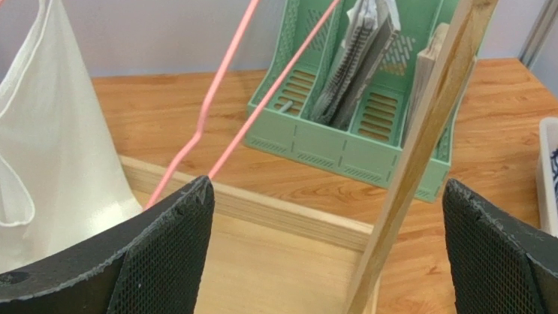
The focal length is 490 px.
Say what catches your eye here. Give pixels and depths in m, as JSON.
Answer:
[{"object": "slanted wooden rack post", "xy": [475, 19], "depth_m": 0.298}]

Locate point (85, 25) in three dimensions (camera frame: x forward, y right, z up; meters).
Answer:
(0.845, -0.324, 0.224)

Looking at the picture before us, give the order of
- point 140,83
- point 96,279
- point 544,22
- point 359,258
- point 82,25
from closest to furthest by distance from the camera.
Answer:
point 96,279
point 359,258
point 82,25
point 140,83
point 544,22

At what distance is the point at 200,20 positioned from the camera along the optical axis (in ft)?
2.917

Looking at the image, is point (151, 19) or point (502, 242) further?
point (151, 19)

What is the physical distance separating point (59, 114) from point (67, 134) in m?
0.035

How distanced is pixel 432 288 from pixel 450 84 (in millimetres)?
418

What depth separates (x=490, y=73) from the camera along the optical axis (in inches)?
42.27

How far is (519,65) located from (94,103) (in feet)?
3.169

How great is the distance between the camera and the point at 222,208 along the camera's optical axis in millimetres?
709

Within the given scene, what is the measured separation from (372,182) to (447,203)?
0.658m

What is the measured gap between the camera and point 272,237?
0.697 metres

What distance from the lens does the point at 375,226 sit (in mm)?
488

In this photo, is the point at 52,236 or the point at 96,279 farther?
the point at 52,236

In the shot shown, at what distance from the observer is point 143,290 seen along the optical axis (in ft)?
0.324

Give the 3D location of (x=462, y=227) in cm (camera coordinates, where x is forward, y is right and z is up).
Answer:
(12.4, 4.8, -1.8)

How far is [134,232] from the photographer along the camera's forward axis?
0.338 feet

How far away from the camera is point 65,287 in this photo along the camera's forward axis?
0.242ft
